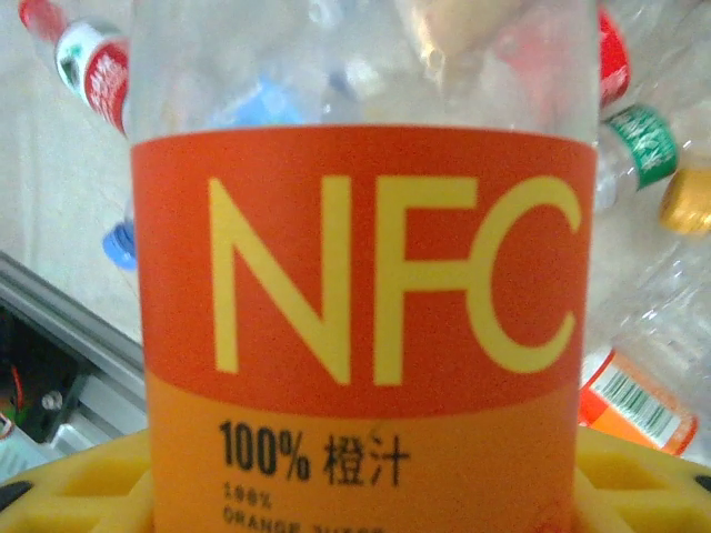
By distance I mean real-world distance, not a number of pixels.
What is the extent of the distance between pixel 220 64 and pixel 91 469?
64mm

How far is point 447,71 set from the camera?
0.047 meters

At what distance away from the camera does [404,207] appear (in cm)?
4.1

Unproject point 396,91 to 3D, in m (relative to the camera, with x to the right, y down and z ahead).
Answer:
(0.005, -0.019, 0.046)

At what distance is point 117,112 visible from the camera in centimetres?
29.2

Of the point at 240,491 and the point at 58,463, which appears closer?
the point at 240,491

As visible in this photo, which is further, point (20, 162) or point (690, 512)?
point (20, 162)

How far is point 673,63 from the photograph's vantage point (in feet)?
0.785

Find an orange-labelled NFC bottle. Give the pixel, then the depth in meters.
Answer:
(361, 278), 0.042 meters

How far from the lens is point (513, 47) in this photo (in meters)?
0.049

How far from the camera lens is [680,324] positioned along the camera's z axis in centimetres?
22.4

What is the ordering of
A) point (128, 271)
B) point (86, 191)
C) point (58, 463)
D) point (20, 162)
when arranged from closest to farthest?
point (58, 463)
point (128, 271)
point (86, 191)
point (20, 162)

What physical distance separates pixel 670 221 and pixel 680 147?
0.125 feet

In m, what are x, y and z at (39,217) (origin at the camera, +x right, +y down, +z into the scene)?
(-0.275, -0.045, 0.382)

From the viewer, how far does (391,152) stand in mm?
41

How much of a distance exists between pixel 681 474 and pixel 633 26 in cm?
26.8

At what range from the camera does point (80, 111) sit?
388mm

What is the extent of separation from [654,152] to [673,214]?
3.0 cm
